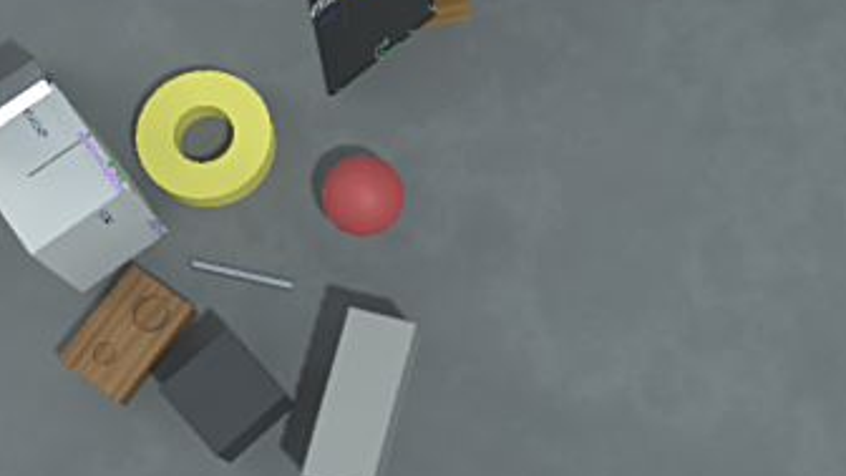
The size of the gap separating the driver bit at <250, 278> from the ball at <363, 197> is 4 centimeters.
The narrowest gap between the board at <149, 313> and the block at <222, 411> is 2 centimeters.
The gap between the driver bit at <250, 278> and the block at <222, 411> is 3 centimeters.
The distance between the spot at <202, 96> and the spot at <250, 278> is 10 centimeters.
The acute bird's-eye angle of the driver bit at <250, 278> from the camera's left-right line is 14 degrees.
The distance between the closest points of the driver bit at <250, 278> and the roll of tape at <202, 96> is 3 centimeters.
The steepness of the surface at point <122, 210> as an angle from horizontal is 90 degrees.
